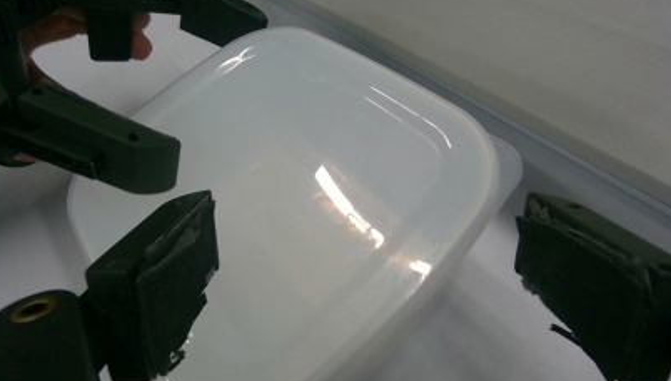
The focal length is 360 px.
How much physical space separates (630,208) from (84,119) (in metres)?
0.197

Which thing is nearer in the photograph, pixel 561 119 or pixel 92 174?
pixel 92 174

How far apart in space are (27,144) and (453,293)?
150 mm

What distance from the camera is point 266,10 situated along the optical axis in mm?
276

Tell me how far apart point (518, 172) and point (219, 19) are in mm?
155

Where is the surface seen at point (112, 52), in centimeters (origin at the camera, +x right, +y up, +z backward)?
(-10.3, 6.3, -16.5)

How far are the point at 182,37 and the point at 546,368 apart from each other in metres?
0.307

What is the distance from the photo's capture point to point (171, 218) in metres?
0.071

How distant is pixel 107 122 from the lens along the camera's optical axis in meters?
0.100

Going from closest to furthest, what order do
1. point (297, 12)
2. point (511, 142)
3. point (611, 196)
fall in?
point (611, 196) → point (511, 142) → point (297, 12)

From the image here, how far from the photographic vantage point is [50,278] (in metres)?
0.190

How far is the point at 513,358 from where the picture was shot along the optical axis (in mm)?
130

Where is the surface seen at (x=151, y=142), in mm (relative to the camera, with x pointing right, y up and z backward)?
(-51, 13, -101)

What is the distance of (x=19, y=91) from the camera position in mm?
104

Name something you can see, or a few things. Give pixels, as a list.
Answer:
- container (316,156)

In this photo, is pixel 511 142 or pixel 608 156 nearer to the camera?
pixel 608 156

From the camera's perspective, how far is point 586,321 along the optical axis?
73mm

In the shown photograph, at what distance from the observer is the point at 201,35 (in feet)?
0.571
